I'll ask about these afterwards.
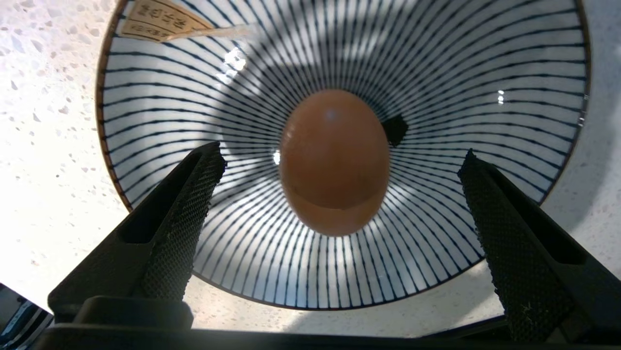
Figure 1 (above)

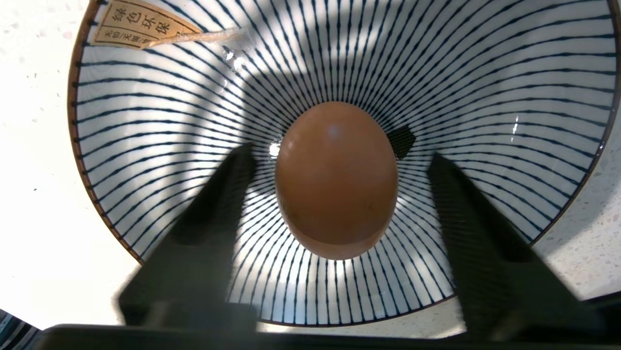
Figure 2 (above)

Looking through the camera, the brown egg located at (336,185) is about 9.8cm away.
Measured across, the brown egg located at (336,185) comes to 4.1cm.
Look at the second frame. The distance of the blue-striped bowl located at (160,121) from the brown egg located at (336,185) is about 6.8cm.
